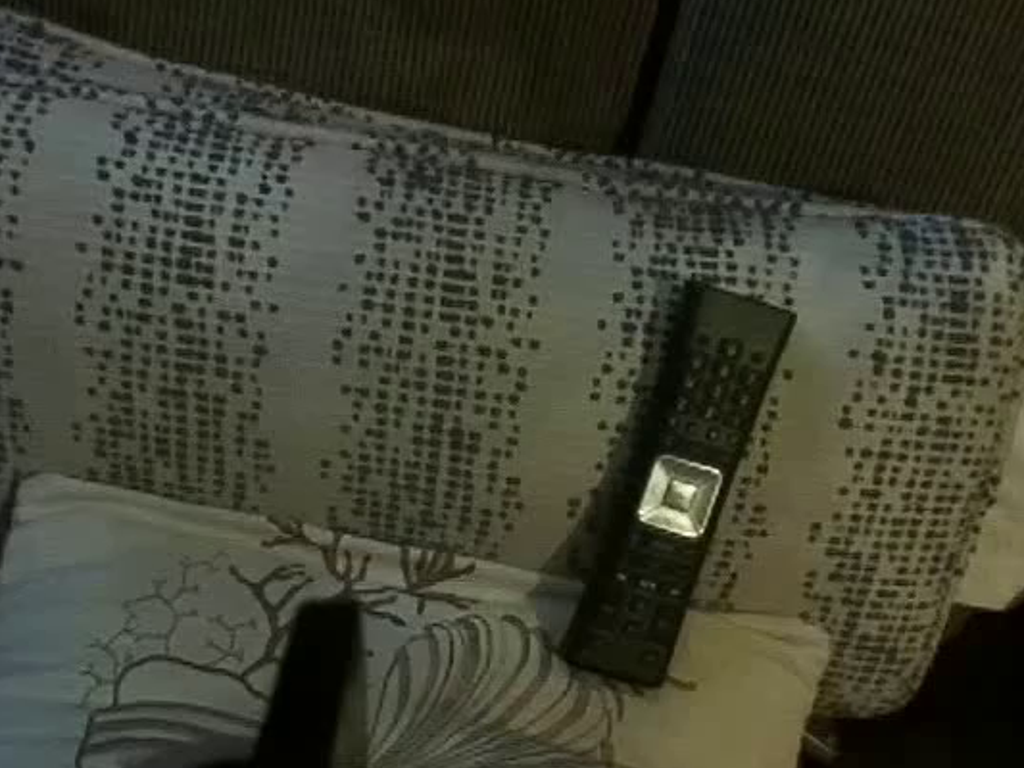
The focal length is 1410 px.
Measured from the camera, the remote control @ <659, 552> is 652 mm away.
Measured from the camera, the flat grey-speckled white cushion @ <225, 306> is 642 mm away.
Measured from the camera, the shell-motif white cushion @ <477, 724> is 661 mm away.
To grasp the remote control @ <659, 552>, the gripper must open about 47 mm.
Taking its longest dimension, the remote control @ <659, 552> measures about 189 mm.
